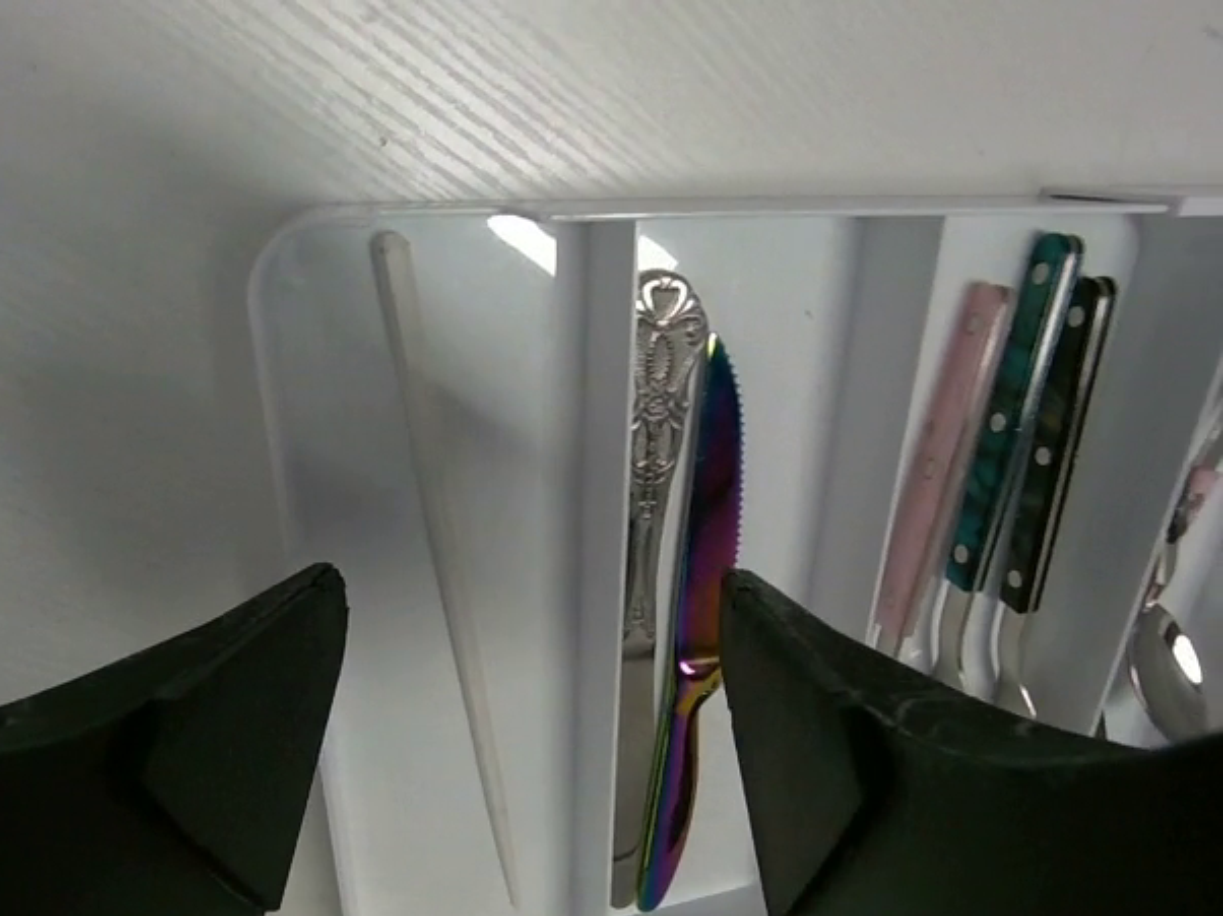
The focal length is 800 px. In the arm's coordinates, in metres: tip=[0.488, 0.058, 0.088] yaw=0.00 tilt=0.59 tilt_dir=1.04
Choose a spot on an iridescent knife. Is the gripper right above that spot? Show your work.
Iridescent knife: pixel (710, 529)
Going straight down, the gripper lands at: (452, 460)
Offset right in the picture ≈ 0.077 m
Offset up in the picture ≈ -0.029 m
Picture right, in the arm's axes = (cos(yaw), sin(yaw)) = (cos(0.00), sin(0.00)) = (1.000, 0.000)
Picture up, in the arm's axes = (-sin(yaw), cos(yaw)) = (0.000, 1.000)
Move = offset right × picture right + offset up × picture up = 0.077 × (1.000, 0.000) + (-0.029) × (0.000, 1.000) = (0.077, -0.029) m
New position = tip + move = (0.488, 0.058) + (0.077, -0.029) = (0.565, 0.029) m
Length of the move = √(0.077² + (-0.029)²) = 0.082 m
Lined up (within 0.02 m)? 0.082 ≥ 0.02, so no
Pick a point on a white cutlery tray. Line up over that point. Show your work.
White cutlery tray: pixel (831, 295)
Going straight down, the gripper lands at: (452, 460)
Offset right in the picture ≈ 0.110 m
Offset up in the picture ≈ 0.040 m
Picture right, in the arm's axes = (cos(yaw), sin(yaw)) = (cos(0.00), sin(0.00)) = (1.000, 0.000)
Picture up, in the arm's axes = (-sin(yaw), cos(yaw)) = (0.000, 1.000)
Move = offset right × picture right + offset up × picture up = 0.110 × (1.000, 0.000) + 0.040 × (0.000, 1.000) = (0.110, 0.040) m
New position = tip + move = (0.488, 0.058) + (0.110, 0.040) = (0.598, 0.098) m
Length of the move = √(0.110² + 0.040²) = 0.117 m
Lined up already (within 0.02 m)? 0.117 ≥ 0.02, so no
